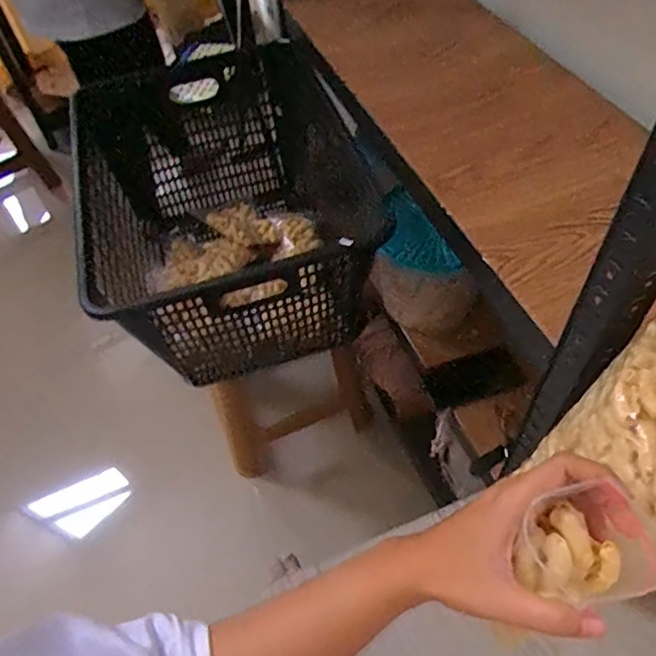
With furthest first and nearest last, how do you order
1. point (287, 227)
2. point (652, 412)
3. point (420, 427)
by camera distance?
point (420, 427), point (287, 227), point (652, 412)

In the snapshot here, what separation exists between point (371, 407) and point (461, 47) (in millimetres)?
834

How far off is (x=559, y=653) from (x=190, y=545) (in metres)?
1.245

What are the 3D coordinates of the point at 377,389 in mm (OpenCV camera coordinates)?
(123, 153, 1395)

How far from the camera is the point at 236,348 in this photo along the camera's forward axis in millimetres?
911

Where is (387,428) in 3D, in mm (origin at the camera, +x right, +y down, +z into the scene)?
(153, 260, 1439)

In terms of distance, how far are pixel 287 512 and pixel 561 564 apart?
4.215 ft

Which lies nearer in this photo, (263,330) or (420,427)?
(263,330)

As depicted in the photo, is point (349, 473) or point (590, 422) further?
point (349, 473)

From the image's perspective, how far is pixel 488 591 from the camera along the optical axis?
0.298 metres

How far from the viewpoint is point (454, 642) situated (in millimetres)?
490

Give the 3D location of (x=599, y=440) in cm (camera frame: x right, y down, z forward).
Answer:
(20.1, 8.3, 41.4)

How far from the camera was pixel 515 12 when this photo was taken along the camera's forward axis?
3.782 ft

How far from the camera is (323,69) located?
1026 mm

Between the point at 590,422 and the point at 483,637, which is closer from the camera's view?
the point at 590,422

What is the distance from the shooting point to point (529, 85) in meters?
0.840

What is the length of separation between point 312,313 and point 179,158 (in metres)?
0.563

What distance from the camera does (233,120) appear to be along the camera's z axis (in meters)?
1.234

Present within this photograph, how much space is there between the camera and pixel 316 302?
0.866m

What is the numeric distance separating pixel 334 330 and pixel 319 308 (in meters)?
0.096

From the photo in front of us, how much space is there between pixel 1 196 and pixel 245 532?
73.96 inches

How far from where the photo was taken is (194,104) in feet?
3.764

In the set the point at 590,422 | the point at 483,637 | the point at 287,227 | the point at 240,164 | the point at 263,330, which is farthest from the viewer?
the point at 240,164
